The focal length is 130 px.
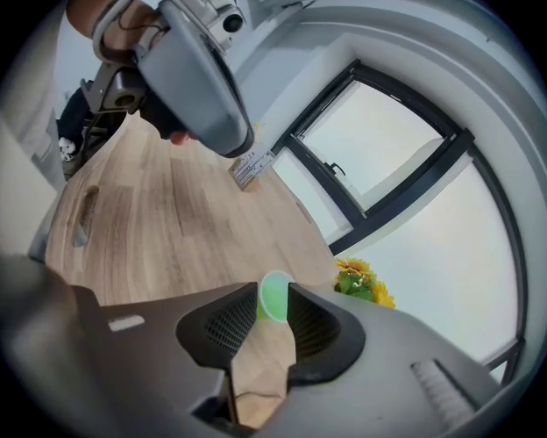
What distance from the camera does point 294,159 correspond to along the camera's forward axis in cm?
101.6

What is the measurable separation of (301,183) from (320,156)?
10.00 inches

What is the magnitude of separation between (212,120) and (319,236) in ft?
1.897

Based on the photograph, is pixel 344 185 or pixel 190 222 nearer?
pixel 190 222

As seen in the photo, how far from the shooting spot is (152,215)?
0.605 ft

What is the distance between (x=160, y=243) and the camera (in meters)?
0.172

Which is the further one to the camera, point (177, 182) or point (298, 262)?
point (298, 262)

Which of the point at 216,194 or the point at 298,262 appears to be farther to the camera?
the point at 298,262

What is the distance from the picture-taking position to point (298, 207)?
1.998 ft

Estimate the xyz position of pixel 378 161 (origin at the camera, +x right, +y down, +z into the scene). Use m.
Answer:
(0.658, -0.363, 0.664)

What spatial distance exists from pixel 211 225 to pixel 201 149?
12.46 inches

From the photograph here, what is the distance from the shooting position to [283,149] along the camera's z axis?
1.074 meters

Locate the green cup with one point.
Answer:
(273,297)

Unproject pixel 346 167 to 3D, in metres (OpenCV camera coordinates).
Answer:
(0.502, -0.355, 0.807)

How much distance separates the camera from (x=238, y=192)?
1.274 ft

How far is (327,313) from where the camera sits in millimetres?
61

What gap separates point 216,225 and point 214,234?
0.082 feet

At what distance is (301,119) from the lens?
0.898m
